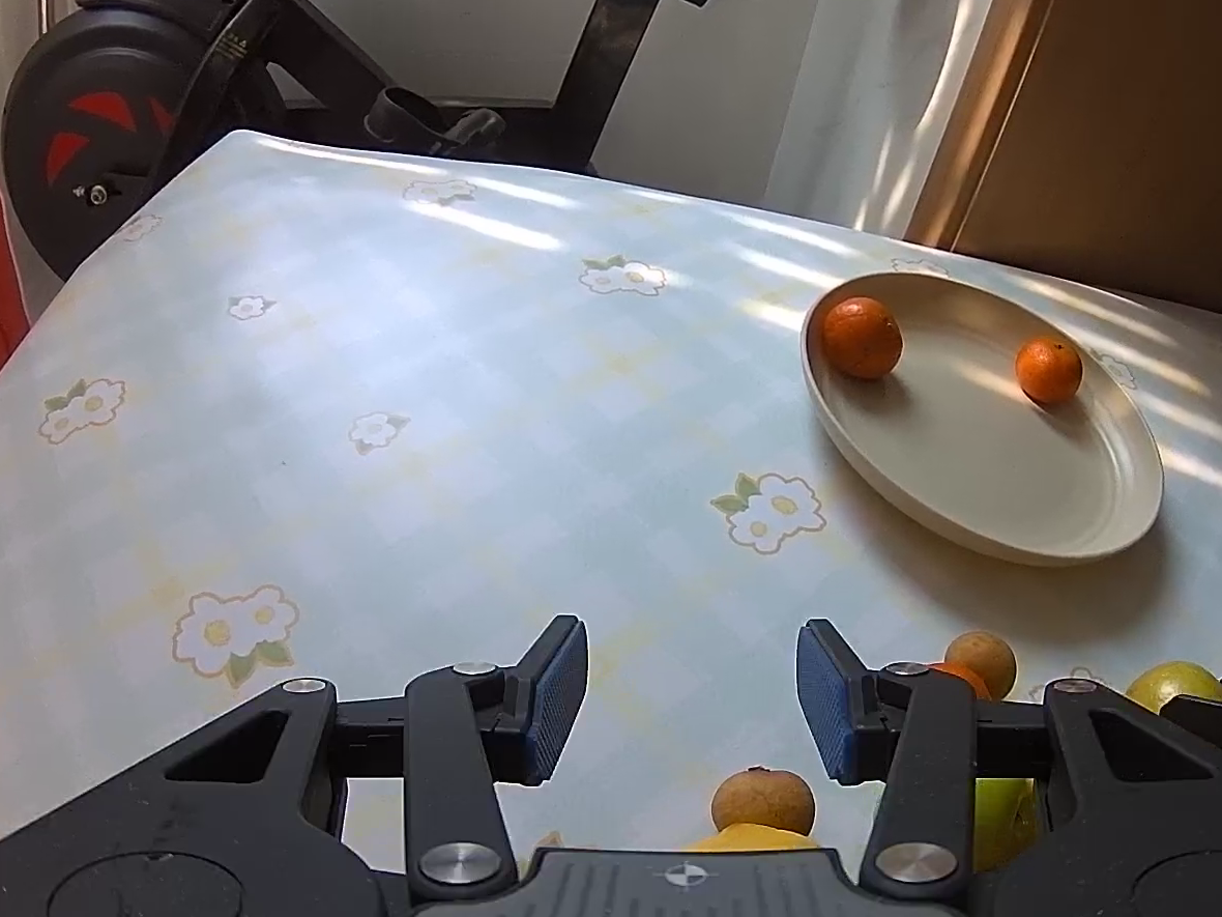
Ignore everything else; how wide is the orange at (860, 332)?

The span of the orange at (860, 332) from edge to edge is 3.9 cm.

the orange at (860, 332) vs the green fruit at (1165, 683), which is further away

Of the pair the orange at (860, 332) and the green fruit at (1165, 683), the one farther out is the orange.

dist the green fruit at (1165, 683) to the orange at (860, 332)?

The real-world distance between the green fruit at (1165, 683) and the orange at (860, 332) is approximately 20.7 cm.

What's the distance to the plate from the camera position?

The plate has a depth from the camera of 34.6 cm.

